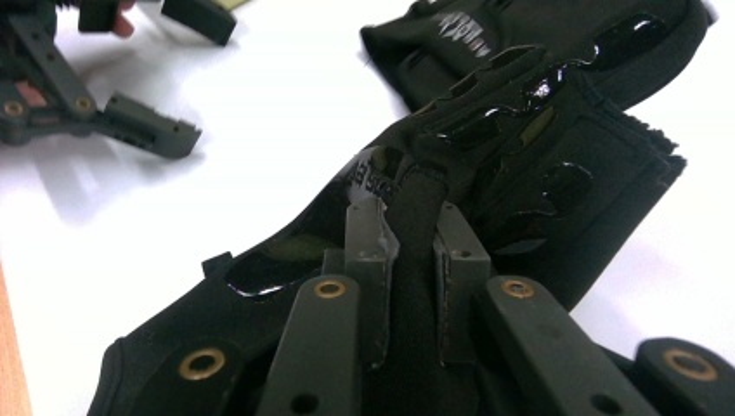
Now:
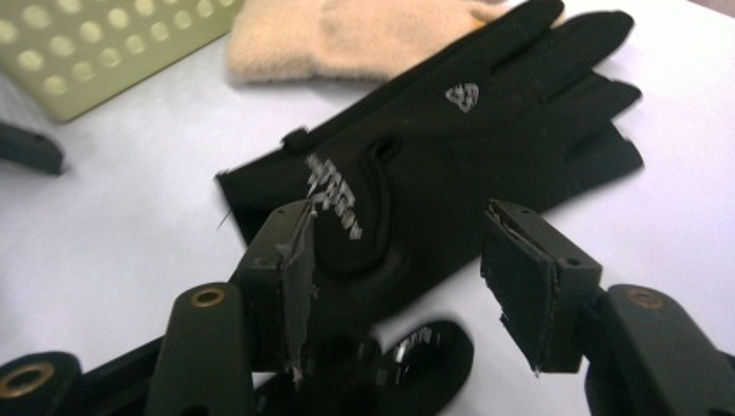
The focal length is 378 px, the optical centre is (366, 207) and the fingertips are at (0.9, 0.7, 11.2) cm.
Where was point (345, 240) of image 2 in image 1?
[471, 57]
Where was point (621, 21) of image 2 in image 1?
out of view
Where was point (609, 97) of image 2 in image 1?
out of view
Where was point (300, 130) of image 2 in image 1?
[424, 2]
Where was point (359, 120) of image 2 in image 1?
out of view
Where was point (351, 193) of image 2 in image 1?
[479, 26]
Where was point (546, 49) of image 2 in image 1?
out of view
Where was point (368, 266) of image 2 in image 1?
[488, 68]
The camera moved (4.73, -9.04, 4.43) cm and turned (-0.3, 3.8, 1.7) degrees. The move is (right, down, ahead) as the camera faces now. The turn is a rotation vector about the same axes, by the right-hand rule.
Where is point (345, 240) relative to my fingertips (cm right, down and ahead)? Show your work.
Match in image 1: (471, 57)
Lens distortion: small
Without the rotation = (471, 57) rotated by (0.3, -3.8, -1.7) degrees = (440, 54)
Disparity in y = 54 - 240 = -186 px
Pixels from centre = 54 - 207 = -153 px
Depth = (focal length * move down - pixels from centre * move ahead) / disparity = (378 * (-9.04) - (-153) * 4.43) / (-186) = (-3417.12 - (-677.79)) / (-186) = -2739.33 / (-186) = 14.7 cm
Right of the camera = (x - centre x) * depth / focal length = (345 - 366) * 14.7 / 378 = -0.8 cm
Down from the camera = (y - centre y) * depth / focal length = (240 - 207) * 14.7 / 378 = 1.3 cm
From the fingertips = (right, down, depth) - fingertips = (-0.8, 1.3, 14.7) - (0.9, 0.7, 11.2) = (-1.7, 0.6, 3.5) cm
If I closed now, would that point be between the fingertips? no
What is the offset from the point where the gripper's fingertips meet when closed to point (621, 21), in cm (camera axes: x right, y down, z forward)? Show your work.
Match in image 1: out of view, so can't triangulate
Estimated depth: about 18.4 cm
Right of the camera: about 12.5 cm
Down from the camera: about -9.2 cm
From the fingertips = (right, down, depth) - fingertips = (12.5, -9.2, 18.4) - (0.9, 0.7, 11.2) = (11.6, -9.9, 7.2) cm
If I closed now, would that point be between the fingertips? no
